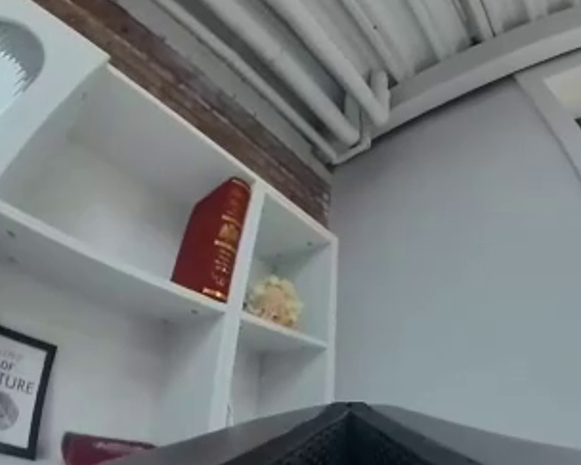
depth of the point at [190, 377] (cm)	48.3
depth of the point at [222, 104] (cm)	113.9
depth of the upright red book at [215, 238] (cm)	55.0
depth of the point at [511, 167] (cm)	83.7
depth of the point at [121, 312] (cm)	56.1
